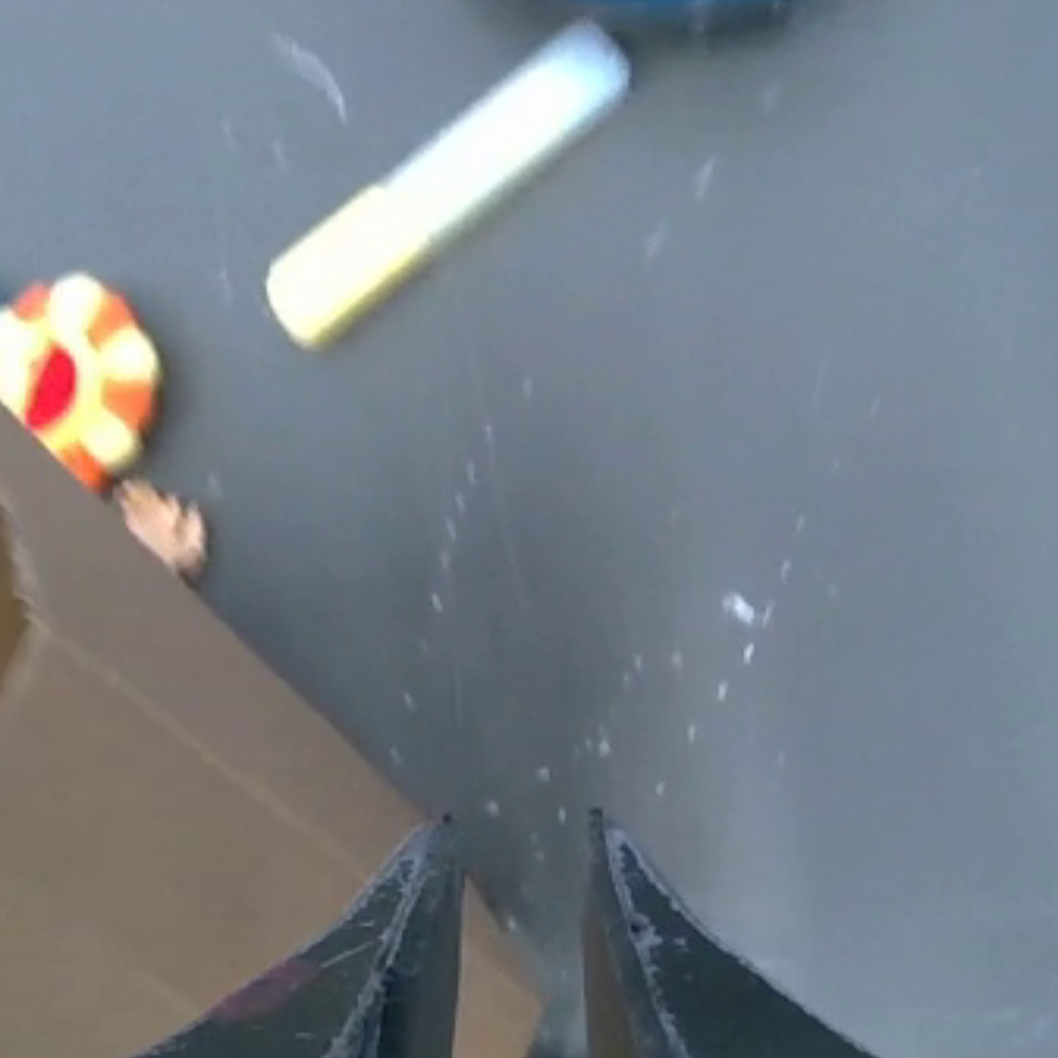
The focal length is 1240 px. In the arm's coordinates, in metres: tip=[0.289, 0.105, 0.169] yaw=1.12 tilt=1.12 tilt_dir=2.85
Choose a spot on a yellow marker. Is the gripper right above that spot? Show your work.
Yellow marker: pixel (444, 180)
Going straight down, the gripper lands at: (731, 901)
Offset right in the picture ≈ -0.071 m
Offset up in the picture ≈ 0.197 m
Picture right, in the arm's axes = (cos(yaw), sin(yaw)) = (cos(1.12), sin(1.12)) = (0.436, 0.900)
Picture up, in the arm's axes = (-sin(yaw), cos(yaw)) = (-0.900, 0.436)
Move = offset right × picture right + offset up × picture up = -0.071 × (0.436, 0.900) + 0.197 × (-0.900, 0.436) = (-0.208, 0.022) m
Target = tip + move = (0.289, 0.105) + (-0.208, 0.022) = (0.081, 0.127) m
Length of the move = √((-0.208)² + 0.022²) = 0.209 m
Lined up (within 0.02 m)? 0.209 ≥ 0.02, so no
